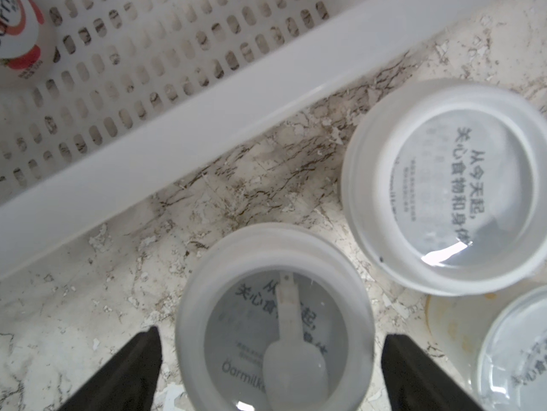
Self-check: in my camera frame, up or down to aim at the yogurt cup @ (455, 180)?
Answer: up
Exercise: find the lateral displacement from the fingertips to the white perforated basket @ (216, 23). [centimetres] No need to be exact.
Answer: left by 3 cm
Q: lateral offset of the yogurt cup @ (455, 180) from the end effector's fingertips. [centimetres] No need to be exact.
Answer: right by 6 cm
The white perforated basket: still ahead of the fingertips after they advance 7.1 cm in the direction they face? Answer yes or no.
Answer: yes
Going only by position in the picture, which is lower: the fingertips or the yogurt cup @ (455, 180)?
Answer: the fingertips
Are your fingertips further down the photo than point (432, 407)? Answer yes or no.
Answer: no
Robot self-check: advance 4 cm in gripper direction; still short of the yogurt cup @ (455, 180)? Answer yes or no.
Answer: no
